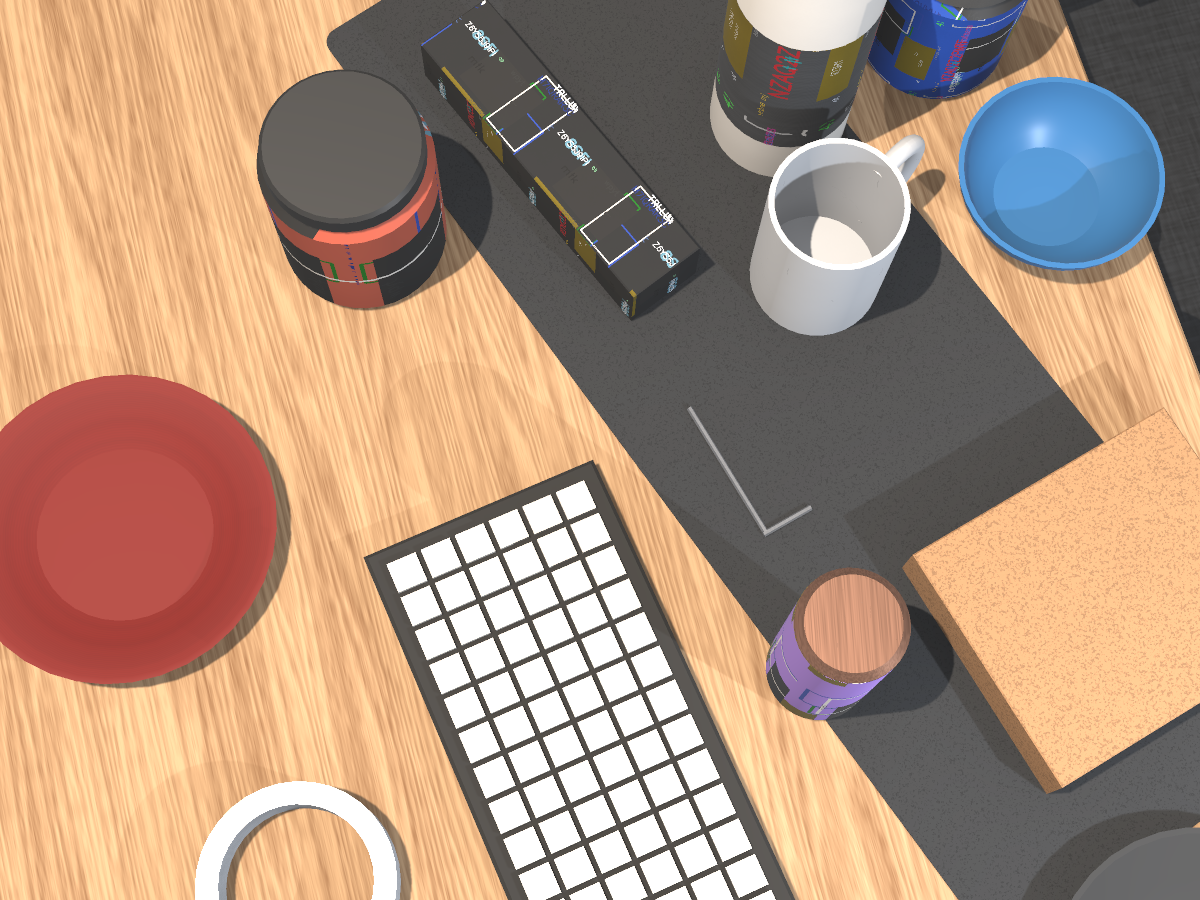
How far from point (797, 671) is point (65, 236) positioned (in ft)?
1.538

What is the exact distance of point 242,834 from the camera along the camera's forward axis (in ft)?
3.133

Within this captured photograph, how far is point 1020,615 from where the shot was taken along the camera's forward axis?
968mm

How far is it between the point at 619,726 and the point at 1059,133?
0.411 meters

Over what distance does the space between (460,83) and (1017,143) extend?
1.017 feet

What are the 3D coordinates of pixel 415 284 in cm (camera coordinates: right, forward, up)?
(-9.9, 103.2, 8.9)

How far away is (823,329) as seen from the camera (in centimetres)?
103.2

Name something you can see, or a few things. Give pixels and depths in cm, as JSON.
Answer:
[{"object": "box", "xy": [559, 159], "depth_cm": 102.5}, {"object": "can", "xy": [837, 643], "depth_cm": 86.1}]

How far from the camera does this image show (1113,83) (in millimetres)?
1913

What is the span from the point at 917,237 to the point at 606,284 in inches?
6.89

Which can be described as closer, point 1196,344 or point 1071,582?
point 1071,582

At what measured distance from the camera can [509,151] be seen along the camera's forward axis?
1028 mm

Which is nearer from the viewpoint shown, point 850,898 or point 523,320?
point 850,898

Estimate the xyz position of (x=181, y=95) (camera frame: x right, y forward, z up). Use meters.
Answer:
(-0.234, 1.074, 0.198)

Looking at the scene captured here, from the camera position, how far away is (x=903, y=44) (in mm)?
1032

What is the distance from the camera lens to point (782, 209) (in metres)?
1.028

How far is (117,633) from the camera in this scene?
985 mm

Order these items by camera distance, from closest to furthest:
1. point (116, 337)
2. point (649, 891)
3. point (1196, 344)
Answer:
point (649, 891) → point (116, 337) → point (1196, 344)
